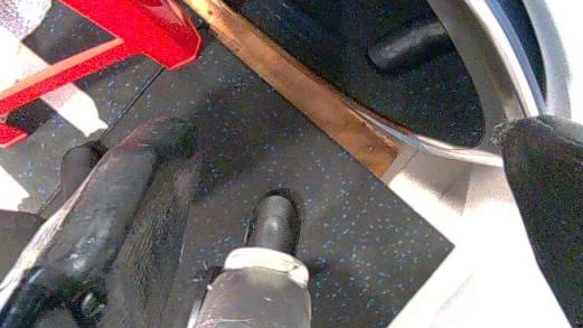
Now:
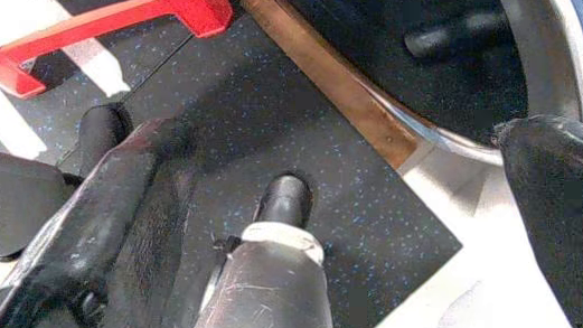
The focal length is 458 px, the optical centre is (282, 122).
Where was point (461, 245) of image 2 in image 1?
[453, 245]
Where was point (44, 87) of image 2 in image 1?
[23, 134]
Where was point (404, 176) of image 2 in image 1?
[389, 183]
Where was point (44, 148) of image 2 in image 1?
[26, 194]
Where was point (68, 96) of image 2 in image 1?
[47, 140]
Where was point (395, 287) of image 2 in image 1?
[392, 295]
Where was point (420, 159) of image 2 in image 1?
[403, 165]
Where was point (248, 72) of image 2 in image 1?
[224, 97]
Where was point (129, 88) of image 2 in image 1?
[106, 126]
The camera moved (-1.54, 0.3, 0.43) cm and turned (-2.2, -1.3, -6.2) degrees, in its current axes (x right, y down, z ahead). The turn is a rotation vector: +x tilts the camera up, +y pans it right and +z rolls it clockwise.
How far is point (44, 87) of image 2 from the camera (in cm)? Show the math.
Match in image 1: (23, 134)
Lens distortion: small
Corrected for the turn = (23, 134) rotated by (2.2, 1.3, 6.2) degrees = (37, 89)
Shift in x = 37 - 44 = -7 px, too small to triangulate
Depth ≈ 70.8 cm
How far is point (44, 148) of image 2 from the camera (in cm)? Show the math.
Match in image 1: (26, 194)
Lens distortion: small
Corrected for the turn = (26, 194) rotated by (2.2, 1.3, 6.2) degrees = (35, 148)
Shift in x = 35 - 44 = -9 px, too small to triangulate
Depth ≈ 71.3 cm
